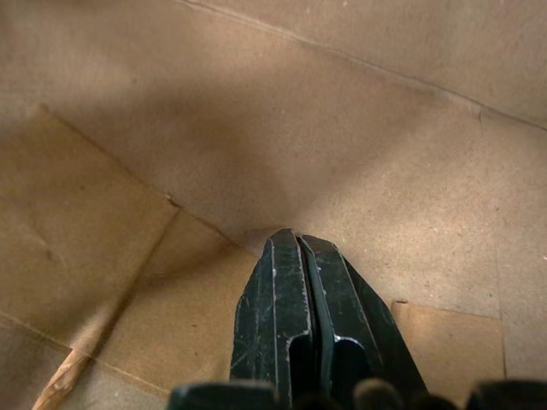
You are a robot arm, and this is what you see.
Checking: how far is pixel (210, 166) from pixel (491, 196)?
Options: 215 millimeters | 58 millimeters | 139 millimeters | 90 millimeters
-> 90 millimeters
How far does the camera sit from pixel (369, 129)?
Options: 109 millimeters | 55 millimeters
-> 109 millimeters
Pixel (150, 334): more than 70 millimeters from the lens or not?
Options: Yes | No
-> Yes
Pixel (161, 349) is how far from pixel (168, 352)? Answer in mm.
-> 2 millimeters.
